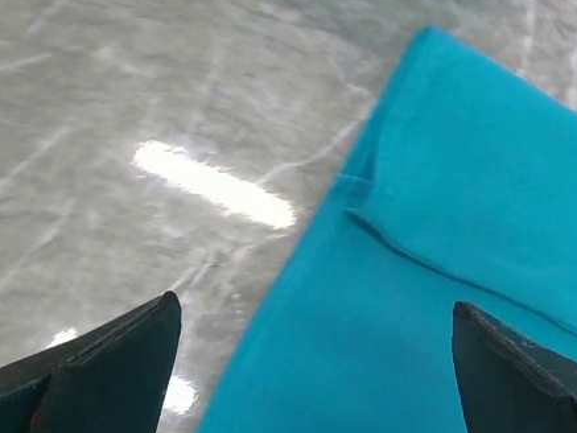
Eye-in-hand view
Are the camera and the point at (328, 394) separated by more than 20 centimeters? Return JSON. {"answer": true}
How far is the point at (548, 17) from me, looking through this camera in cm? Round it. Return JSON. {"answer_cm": 31}
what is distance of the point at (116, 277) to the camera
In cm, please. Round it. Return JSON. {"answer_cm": 28}
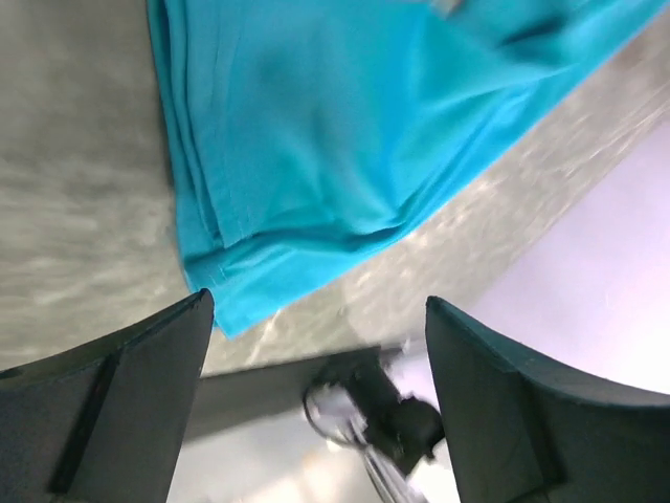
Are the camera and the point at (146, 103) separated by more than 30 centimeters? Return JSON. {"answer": false}
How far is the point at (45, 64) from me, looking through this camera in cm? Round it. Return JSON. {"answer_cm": 12}
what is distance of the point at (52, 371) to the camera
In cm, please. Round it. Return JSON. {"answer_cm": 8}
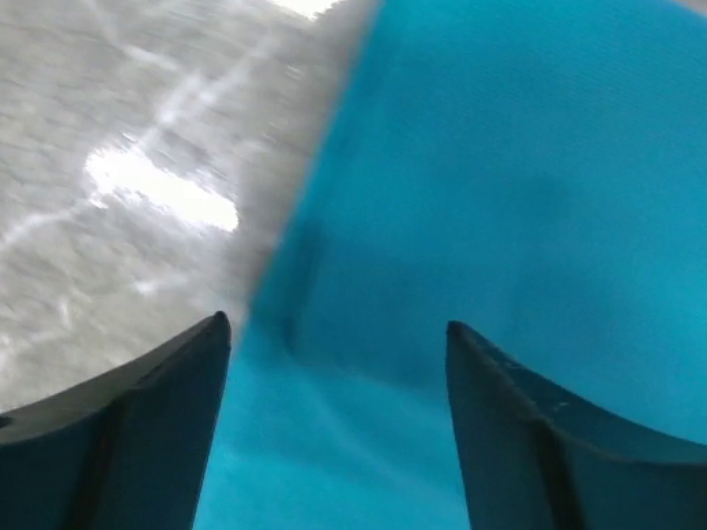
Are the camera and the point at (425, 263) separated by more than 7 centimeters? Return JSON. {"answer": true}
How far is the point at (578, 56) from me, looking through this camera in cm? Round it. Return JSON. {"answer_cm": 13}
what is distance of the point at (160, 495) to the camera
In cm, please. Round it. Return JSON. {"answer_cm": 10}
